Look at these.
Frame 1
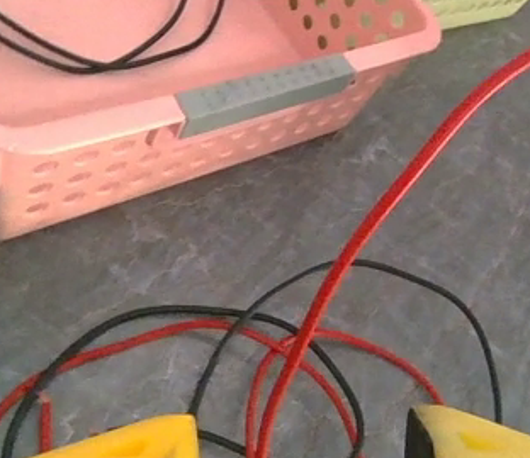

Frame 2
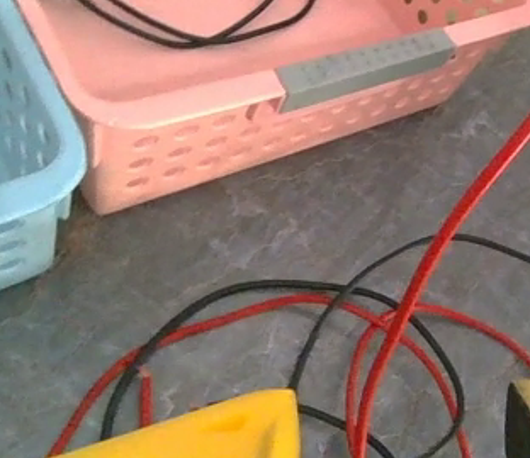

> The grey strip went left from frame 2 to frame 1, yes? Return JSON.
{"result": "yes"}
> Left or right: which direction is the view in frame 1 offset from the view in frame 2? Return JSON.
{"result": "right"}
